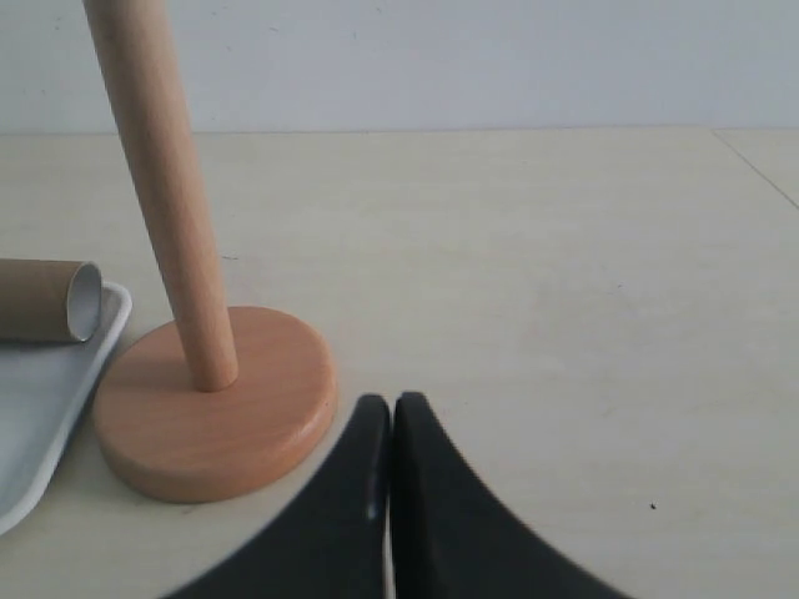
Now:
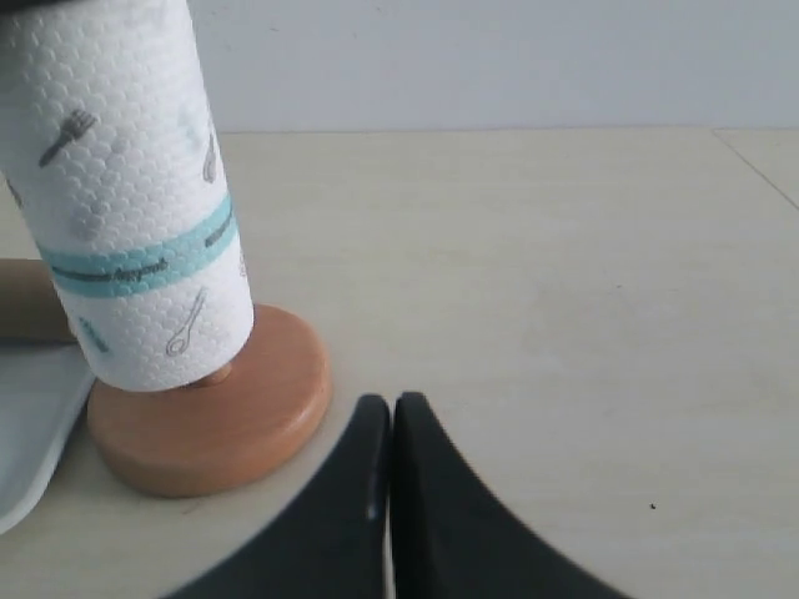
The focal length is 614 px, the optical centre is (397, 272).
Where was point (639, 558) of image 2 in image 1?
[639, 559]
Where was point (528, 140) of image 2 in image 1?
[528, 139]
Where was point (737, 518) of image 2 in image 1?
[735, 519]
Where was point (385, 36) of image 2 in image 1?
[384, 35]
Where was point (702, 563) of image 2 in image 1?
[701, 564]
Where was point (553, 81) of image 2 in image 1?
[553, 80]
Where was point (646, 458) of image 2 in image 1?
[645, 459]
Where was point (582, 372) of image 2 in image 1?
[581, 373]
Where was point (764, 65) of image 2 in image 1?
[764, 65]
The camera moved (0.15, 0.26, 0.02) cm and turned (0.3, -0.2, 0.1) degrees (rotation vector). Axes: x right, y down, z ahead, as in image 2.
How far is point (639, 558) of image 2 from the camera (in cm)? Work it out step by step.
Match in image 1: (639, 559)
Lens distortion: small
Corrected for the turn = (639, 559) rotated by (-0.3, 0.2, -0.1) degrees = (643, 563)
Shift in y = 563 - 558 = 5 px, too small to triangulate
Depth by eye ~ 27.2 cm
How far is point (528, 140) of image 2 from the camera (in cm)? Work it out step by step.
Match in image 1: (528, 139)
Lens distortion: small
Corrected for the turn = (528, 139) rotated by (-0.3, 0.2, -0.1) degrees = (530, 142)
Shift in x = 530 - 528 = 2 px, too small to triangulate
Depth by eye ~ 64.4 cm
